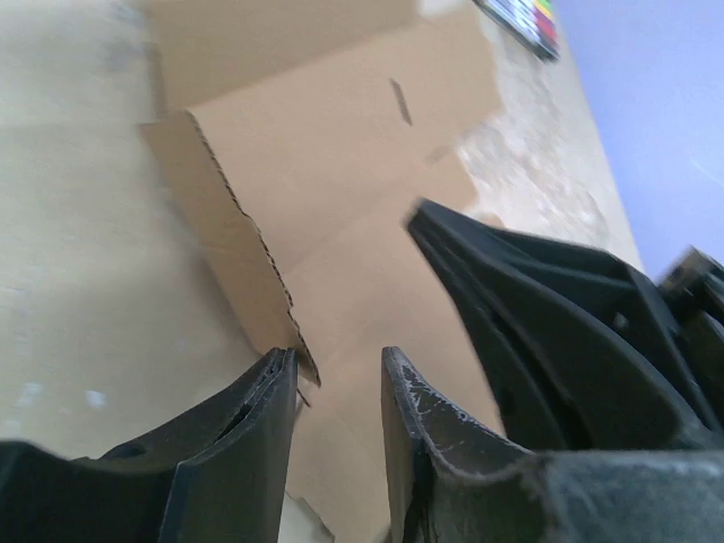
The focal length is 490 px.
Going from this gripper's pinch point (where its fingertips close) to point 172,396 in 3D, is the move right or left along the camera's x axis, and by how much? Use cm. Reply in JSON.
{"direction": "left", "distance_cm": 7.1}

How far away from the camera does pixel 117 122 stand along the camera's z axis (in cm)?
21.1

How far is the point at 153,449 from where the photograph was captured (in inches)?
2.77

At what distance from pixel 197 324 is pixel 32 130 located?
100 millimetres

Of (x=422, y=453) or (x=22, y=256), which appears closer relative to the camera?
(x=422, y=453)

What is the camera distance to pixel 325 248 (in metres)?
0.27

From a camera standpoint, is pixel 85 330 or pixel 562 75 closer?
pixel 85 330

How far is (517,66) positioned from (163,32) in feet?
1.23

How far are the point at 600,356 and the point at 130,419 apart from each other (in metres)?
0.17

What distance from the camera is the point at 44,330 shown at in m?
0.18

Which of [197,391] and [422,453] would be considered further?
[197,391]

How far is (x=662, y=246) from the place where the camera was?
2.012 ft

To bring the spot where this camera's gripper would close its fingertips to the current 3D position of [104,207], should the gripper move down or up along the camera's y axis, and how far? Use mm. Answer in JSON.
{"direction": "up", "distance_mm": 53}

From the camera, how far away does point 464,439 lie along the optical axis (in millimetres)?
77

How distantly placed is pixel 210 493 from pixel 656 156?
67.7cm

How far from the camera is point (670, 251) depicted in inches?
23.97

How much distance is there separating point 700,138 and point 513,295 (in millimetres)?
566

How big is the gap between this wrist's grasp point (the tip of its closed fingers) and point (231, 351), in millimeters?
92

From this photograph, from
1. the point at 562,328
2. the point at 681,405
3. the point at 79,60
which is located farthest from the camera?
the point at 79,60

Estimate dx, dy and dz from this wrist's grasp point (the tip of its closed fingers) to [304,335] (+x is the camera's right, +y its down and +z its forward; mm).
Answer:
(-22, 6, 102)

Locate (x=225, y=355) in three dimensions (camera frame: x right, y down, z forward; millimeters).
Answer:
(-62, 38, 220)

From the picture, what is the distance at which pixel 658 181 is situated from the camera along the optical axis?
0.60 metres

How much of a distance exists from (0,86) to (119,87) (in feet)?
0.15

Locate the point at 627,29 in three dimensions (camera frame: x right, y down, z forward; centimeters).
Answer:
(32.0, -29.1, 58.3)

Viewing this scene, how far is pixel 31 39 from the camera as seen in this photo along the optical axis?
19.5 centimetres

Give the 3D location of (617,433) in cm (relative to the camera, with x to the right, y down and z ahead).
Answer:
(5.6, 3.6, 10.5)

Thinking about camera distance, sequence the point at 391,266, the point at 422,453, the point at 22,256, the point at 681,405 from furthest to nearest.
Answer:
the point at 391,266 > the point at 22,256 > the point at 681,405 > the point at 422,453
